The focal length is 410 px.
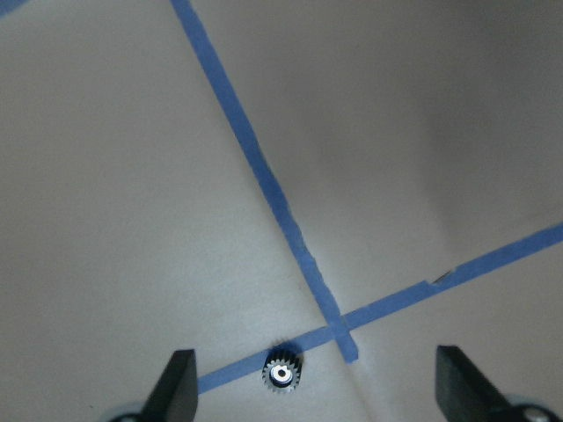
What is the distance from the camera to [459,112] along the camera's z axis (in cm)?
20.3

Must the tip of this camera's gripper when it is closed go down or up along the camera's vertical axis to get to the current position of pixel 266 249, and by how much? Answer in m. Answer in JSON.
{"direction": "up", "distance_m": 0.038}

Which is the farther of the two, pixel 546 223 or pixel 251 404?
pixel 251 404

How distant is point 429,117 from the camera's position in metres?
0.204

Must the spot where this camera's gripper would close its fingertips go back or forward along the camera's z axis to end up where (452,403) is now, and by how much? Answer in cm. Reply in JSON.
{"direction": "back", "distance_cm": 2.9}

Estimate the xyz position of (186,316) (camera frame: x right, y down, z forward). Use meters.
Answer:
(-0.055, 0.061, 0.236)

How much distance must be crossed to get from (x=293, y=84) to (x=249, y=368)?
0.161 metres

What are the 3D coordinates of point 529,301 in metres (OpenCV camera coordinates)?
(0.132, 0.048, 0.218)

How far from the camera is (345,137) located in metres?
0.210

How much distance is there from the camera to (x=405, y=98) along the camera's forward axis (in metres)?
0.203

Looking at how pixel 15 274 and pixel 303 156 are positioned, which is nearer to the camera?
pixel 303 156

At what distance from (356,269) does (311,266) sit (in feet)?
0.080

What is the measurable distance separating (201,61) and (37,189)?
11.8 centimetres

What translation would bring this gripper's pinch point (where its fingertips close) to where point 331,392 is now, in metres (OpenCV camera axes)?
(0.016, 0.047, 0.077)

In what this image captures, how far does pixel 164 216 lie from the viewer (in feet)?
0.740

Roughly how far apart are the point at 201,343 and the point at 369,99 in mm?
164

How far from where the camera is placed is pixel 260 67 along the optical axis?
0.206 meters

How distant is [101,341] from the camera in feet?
0.803

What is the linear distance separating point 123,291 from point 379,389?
0.158 meters

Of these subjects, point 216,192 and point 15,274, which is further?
point 15,274

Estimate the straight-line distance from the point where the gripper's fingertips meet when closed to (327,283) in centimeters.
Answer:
6.9

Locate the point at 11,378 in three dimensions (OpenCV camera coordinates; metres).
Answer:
(-0.171, 0.105, 0.256)

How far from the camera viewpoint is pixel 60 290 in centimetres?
24.1

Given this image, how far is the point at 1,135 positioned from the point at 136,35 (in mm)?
96

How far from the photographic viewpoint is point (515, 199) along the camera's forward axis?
209 mm
